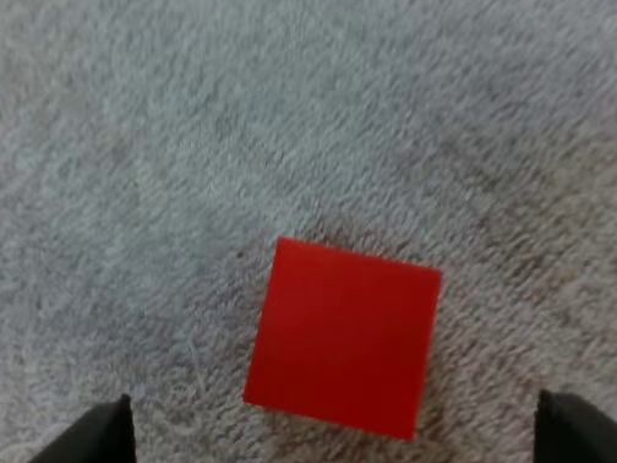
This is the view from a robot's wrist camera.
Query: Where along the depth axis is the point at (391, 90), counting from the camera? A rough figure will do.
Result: about 21 centimetres
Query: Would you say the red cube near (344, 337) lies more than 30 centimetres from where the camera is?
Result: no
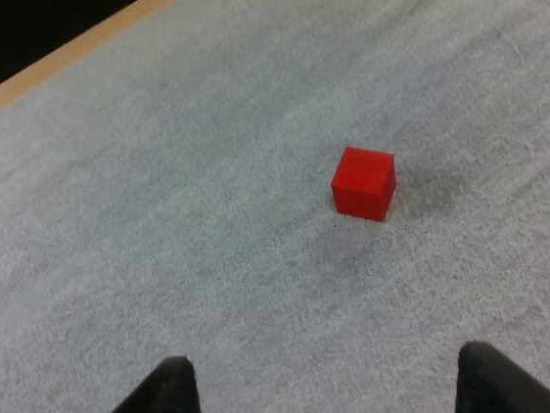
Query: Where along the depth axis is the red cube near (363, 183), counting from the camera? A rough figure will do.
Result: about 44 centimetres
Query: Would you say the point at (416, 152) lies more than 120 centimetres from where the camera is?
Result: no
